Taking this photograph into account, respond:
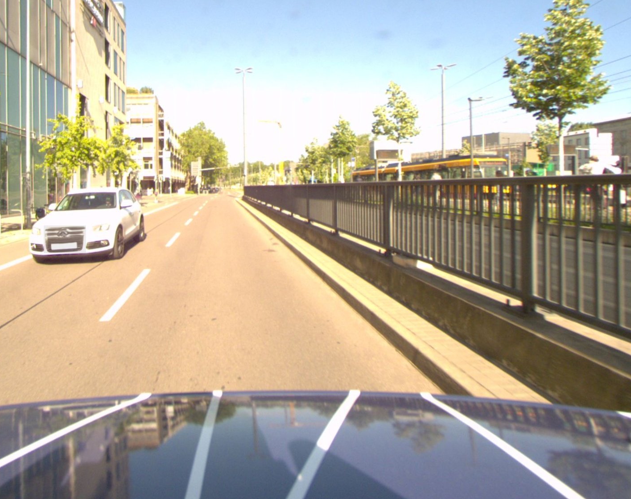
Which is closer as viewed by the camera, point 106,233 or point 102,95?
point 106,233

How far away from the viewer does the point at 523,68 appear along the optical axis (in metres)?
12.9

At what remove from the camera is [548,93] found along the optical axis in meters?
12.9

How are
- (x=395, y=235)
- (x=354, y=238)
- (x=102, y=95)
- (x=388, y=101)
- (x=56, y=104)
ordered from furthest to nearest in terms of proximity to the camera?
(x=102, y=95) → (x=56, y=104) → (x=388, y=101) → (x=354, y=238) → (x=395, y=235)

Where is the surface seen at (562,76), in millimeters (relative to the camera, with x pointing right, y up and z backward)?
(6086, 4496, -11627)

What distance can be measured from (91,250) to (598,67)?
12903mm

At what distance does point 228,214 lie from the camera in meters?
21.8

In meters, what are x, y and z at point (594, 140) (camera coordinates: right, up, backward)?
(28.88, 12.15, -50.79)

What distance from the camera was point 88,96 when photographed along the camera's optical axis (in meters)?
28.9

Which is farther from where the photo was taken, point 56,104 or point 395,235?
point 56,104

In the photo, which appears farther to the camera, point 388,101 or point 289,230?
point 388,101

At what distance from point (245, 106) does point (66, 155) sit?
29835mm

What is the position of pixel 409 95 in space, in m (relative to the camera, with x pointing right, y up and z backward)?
(4.54, 7.81, -21.38)

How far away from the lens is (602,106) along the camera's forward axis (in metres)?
12.1

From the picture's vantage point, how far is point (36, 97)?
20406 millimetres

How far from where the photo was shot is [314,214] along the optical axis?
9.76 metres

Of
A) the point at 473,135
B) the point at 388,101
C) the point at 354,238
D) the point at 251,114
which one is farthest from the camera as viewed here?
the point at 251,114

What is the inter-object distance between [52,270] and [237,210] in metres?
17.3

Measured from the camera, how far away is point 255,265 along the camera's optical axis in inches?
335

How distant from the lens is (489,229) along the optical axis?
371 centimetres

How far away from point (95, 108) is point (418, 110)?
25947 millimetres

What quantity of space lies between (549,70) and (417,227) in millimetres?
10313

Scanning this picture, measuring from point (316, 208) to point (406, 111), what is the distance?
586 inches
